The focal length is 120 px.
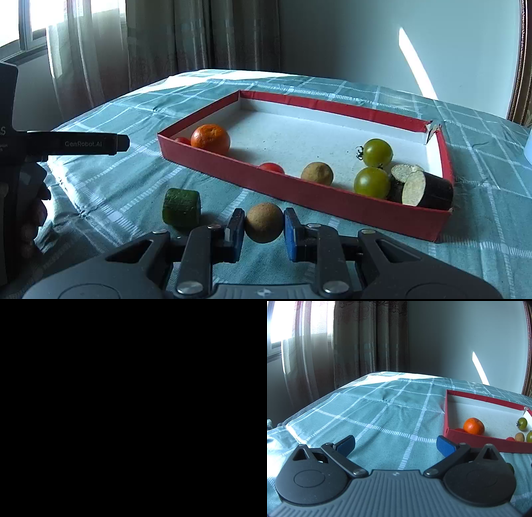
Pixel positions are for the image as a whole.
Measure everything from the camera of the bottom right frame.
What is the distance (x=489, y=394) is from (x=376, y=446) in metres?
0.466

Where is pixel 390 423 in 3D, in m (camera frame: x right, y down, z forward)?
(-0.010, 0.035, 0.251)

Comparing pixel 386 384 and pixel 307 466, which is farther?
pixel 386 384

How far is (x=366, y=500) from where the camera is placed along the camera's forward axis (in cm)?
4.0

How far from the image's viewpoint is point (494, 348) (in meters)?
0.719

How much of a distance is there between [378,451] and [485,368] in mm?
1136

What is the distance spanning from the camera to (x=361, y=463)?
15.8 centimetres

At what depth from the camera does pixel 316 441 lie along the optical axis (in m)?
0.188

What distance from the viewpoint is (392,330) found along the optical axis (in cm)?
101.1

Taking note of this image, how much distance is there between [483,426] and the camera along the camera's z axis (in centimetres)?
17.9

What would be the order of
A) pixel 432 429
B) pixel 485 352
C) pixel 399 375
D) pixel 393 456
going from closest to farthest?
1. pixel 393 456
2. pixel 432 429
3. pixel 399 375
4. pixel 485 352

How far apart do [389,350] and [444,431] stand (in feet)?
3.499

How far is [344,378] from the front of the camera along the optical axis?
81.8 centimetres

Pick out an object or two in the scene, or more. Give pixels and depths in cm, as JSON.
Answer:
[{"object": "tray", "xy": [447, 417], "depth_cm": 20.5}]

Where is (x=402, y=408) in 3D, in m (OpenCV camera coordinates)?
(0.015, 0.006, 0.301)

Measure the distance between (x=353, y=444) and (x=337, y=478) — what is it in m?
0.075

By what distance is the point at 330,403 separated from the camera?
0.330 meters

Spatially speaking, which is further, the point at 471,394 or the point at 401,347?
the point at 401,347
